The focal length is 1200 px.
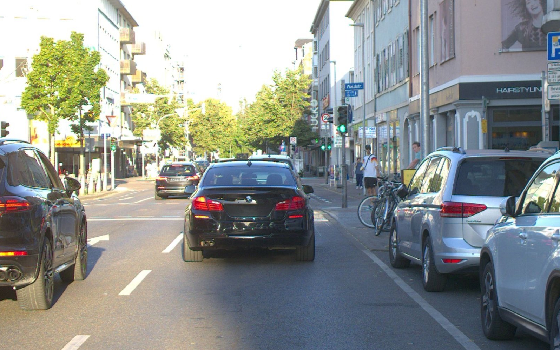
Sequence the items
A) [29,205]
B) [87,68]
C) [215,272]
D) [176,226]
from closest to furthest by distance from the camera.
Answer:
[29,205] → [215,272] → [176,226] → [87,68]

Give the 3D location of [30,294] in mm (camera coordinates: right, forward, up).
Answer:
(-2373, 11454, -1126)

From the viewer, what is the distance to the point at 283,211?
1614cm

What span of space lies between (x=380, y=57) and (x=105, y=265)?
5401 centimetres

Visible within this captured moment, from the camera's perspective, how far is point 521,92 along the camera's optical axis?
1480 inches

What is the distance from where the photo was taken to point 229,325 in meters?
11.1

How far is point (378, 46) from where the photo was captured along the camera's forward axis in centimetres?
7002

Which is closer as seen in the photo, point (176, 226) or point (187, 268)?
point (187, 268)

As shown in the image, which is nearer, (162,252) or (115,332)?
(115,332)

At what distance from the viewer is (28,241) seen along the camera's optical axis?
36.4 feet

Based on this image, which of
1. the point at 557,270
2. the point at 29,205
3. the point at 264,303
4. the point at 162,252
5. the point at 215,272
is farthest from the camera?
the point at 162,252

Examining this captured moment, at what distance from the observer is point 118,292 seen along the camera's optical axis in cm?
1369

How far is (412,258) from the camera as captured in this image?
1585cm

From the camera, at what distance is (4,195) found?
11076mm

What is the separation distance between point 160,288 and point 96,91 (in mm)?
50151

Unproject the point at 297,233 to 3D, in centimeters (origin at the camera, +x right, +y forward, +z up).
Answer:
(23, 1617, -78)

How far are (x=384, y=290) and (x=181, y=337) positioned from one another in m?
4.19

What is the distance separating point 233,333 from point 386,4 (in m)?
55.8

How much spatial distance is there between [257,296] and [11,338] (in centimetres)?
390

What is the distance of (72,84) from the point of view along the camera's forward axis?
5495 centimetres

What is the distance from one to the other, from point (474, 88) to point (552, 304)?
1204 inches

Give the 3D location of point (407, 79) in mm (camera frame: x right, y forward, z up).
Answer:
(5948, 55979, 4412)

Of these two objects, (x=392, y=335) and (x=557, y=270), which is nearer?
(x=557, y=270)
